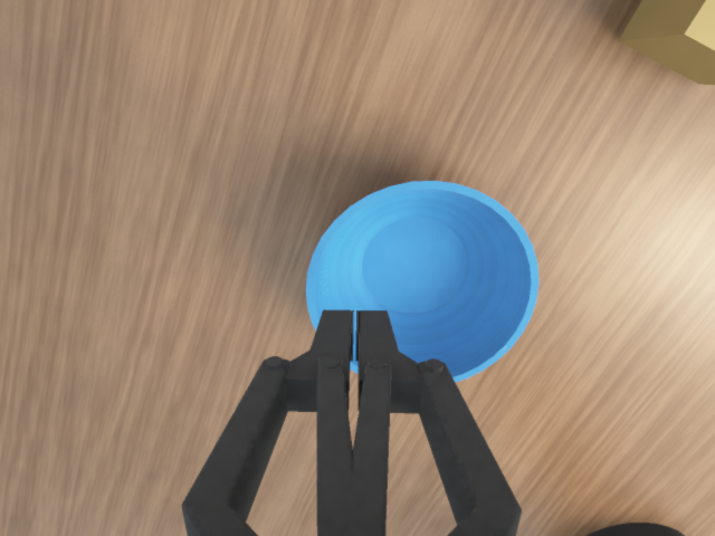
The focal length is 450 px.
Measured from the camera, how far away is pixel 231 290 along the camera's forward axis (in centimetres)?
21.4

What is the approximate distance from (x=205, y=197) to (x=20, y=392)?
0.508ft

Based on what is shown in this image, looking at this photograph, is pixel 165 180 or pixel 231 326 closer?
pixel 165 180

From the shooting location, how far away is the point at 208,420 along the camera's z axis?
9.68 inches

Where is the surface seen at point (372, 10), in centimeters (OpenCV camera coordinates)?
(0.6, -9.5, 16.6)

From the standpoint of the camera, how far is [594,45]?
17.0cm

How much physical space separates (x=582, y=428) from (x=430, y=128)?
0.182 m

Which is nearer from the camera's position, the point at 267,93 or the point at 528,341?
the point at 267,93

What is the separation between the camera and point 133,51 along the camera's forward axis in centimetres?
17.3

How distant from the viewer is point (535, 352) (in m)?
0.226

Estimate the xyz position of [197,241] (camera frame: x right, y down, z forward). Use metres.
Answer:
(-0.072, -0.012, 0.204)

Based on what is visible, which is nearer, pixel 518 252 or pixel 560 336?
pixel 518 252

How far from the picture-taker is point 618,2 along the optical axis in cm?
16.5

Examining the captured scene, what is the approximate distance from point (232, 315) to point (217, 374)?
3.7 centimetres

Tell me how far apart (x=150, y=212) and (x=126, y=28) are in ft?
0.236

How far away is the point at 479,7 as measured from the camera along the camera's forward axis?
16.6 centimetres

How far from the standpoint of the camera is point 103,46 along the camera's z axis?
0.564 ft
